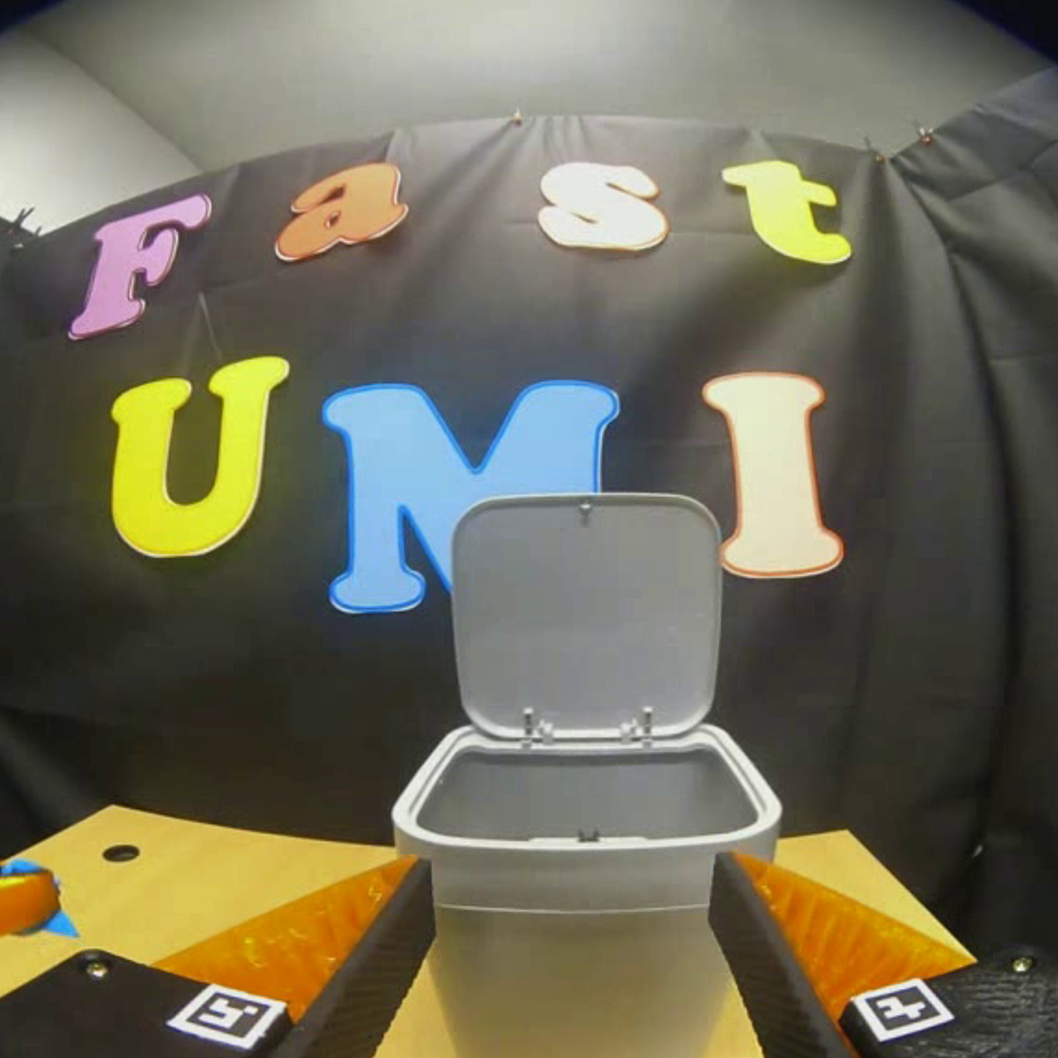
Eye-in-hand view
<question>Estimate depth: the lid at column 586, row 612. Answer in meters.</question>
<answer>Looks like 0.428m.</answer>
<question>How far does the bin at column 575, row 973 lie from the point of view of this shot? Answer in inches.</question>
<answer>Its depth is about 10.1in.</answer>
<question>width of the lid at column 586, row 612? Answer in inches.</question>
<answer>roughly 7.8in</answer>
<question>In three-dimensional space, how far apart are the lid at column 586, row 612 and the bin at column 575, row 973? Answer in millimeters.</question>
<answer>roughly 275mm</answer>
